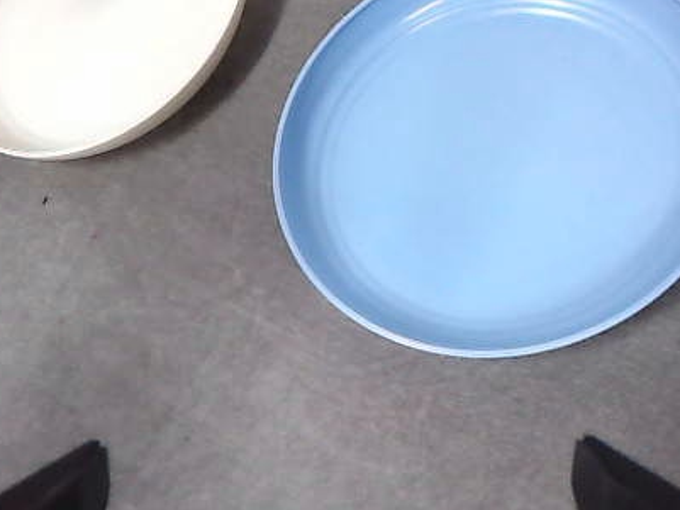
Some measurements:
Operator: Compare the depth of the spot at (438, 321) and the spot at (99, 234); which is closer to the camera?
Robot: The spot at (438, 321).
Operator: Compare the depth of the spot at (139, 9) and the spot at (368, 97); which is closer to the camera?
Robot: The spot at (368, 97).
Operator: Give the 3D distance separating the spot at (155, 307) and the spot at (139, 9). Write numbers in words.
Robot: Eighteen centimetres.
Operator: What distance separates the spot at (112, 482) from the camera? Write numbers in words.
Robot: Thirty-five centimetres.
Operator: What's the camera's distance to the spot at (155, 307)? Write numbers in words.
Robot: Thirty-eight centimetres.
